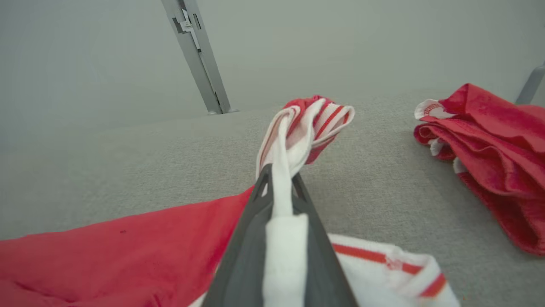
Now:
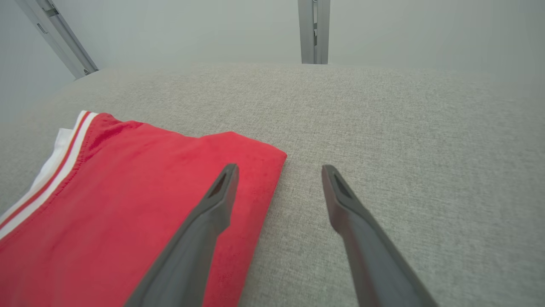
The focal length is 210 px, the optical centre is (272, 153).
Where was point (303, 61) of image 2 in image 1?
[210, 110]
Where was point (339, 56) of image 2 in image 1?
[238, 100]
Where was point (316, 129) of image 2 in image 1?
[174, 184]
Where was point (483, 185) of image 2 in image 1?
hidden
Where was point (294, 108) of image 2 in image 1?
[161, 168]
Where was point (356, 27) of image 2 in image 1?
[244, 76]
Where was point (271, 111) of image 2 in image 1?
[141, 174]
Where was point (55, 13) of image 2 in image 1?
out of view
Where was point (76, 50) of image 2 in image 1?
out of view
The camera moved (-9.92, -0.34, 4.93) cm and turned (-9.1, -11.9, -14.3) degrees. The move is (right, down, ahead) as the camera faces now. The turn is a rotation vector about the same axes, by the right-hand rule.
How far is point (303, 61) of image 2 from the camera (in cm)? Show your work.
In image 1: (210, 110)
Lens distortion: small
Without the rotation = (210, 110) rotated by (9.1, 11.9, 14.3) degrees = (270, 67)
Parallax in x = 270 - 303 = -33 px
Pixels from centre = 270 - 272 = -2 px
Depth = (focal length · move right - pixels from centre · move ahead) / parallax = (210 · (-9.92) - (-2) · 4.93) / (-33) = (-2083.2 - (-9.86)) / (-33) = -2073.34 / (-33) = 62.8 cm
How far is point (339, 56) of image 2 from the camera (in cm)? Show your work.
In image 1: (238, 100)
Lens distortion: small
Without the rotation = (238, 100) rotated by (9.1, 11.9, 14.3) degrees = (300, 62)
Parallax in x = 300 - 339 = -39 px
Pixels from centre = 300 - 272 = 28 px
Depth = (focal length · move right - pixels from centre · move ahead) / parallax = (210 · (-9.92) - 28 · 4.93) / (-39) = (-2083.2 - 138.04) / (-39) = -2221.24 / (-39) = 57.0 cm
